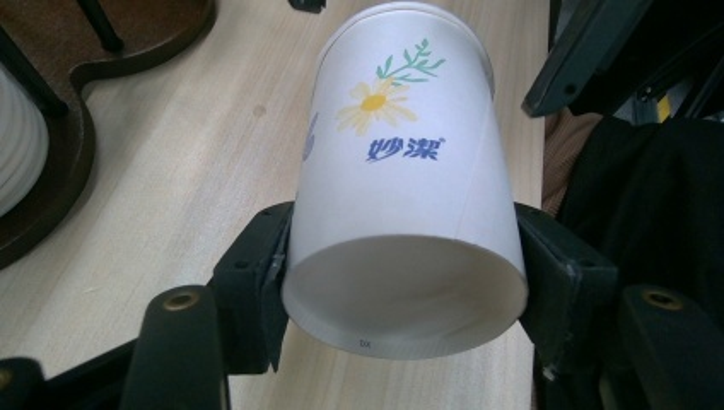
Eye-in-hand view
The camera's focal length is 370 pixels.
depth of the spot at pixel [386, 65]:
8cm
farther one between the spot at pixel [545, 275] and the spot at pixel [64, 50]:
the spot at pixel [64, 50]
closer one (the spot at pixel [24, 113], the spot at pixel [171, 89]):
the spot at pixel [24, 113]
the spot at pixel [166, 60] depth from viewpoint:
17cm
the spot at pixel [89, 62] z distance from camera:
15cm
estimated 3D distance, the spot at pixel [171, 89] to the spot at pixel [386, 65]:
13cm
